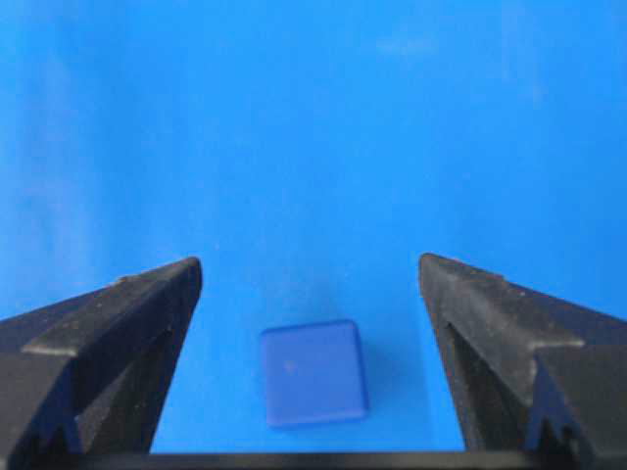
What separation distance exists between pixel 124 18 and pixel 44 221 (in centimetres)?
12.1

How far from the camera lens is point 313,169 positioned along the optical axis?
32.2 cm

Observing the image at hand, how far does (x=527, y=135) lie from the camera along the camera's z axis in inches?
12.77

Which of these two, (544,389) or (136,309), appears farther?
(136,309)

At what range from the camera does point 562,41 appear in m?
0.338

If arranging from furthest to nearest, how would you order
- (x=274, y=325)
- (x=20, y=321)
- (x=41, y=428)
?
(x=274, y=325) > (x=20, y=321) > (x=41, y=428)

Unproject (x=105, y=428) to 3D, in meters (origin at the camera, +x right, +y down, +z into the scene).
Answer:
(-0.038, 0.034, 0.118)

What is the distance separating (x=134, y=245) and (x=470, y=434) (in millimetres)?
227

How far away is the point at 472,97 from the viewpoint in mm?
331

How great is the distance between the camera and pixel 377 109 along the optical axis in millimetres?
330

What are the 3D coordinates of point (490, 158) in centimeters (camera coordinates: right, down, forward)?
(9.1, -4.3, 32.2)

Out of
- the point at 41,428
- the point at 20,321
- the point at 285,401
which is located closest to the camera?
the point at 41,428

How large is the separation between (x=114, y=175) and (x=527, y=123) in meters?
0.212

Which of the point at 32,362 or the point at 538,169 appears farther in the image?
the point at 538,169

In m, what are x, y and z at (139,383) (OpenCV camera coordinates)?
(-0.034, 0.028, 0.127)

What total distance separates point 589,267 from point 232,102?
19.6 centimetres

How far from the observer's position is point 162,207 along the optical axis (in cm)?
31.7

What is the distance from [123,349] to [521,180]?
25.4 centimetres

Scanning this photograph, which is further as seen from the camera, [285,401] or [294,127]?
[294,127]

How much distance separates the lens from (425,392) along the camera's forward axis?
291 mm

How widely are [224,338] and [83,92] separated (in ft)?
0.499

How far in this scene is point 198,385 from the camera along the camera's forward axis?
292mm

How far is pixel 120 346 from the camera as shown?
0.108 meters
